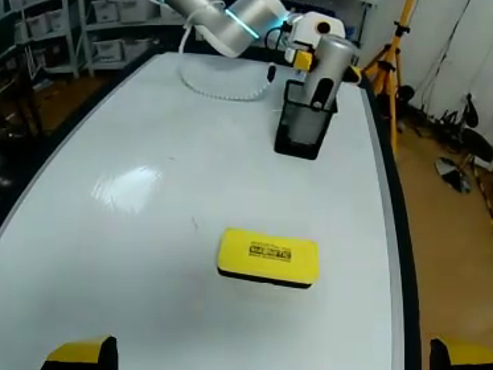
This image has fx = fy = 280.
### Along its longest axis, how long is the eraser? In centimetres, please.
11

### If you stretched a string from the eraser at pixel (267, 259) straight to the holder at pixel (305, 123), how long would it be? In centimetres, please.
21

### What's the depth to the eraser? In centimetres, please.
30

